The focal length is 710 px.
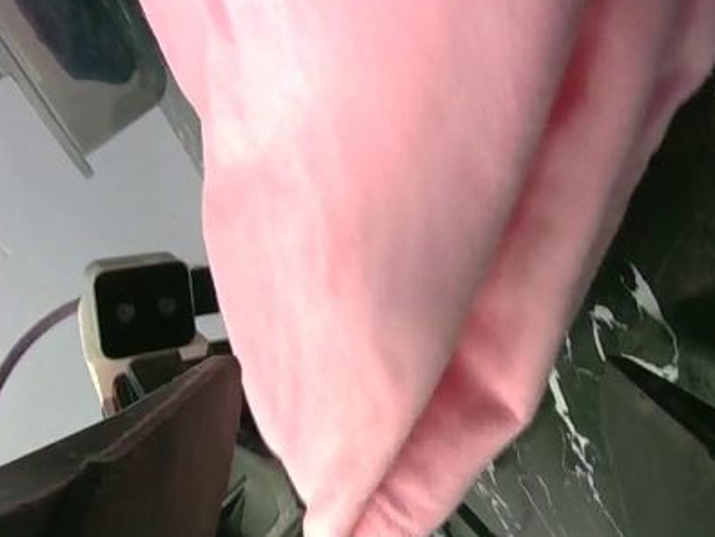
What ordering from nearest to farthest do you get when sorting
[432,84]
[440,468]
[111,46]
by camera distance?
1. [432,84]
2. [440,468]
3. [111,46]

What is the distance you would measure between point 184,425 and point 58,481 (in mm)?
30

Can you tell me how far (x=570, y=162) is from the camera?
0.096 m

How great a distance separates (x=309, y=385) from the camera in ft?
0.573

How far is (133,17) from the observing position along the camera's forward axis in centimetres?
52.7

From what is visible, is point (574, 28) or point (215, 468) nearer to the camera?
point (574, 28)

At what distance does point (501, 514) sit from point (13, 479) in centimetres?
34.5

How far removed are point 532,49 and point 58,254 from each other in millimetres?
798

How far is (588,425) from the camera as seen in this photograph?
0.201 meters

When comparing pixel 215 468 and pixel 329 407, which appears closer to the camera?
pixel 215 468

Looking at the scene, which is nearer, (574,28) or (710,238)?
(574,28)

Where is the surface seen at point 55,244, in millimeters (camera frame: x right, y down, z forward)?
(-324, -26, 799)

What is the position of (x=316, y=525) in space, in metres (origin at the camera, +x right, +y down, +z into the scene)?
(-0.010, 0.067, 0.187)

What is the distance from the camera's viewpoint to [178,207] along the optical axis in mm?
833

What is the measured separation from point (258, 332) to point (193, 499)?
87mm

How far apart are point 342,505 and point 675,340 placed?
0.087 meters

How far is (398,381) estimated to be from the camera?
13.8cm

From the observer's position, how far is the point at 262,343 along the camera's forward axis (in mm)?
201

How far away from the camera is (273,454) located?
21.8cm

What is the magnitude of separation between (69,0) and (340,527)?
48.4cm

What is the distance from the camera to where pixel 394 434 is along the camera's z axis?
0.479ft

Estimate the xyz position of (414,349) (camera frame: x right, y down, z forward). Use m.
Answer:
(0.011, 0.015, 0.131)

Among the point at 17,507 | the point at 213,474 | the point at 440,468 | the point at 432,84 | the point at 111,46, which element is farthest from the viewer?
the point at 111,46
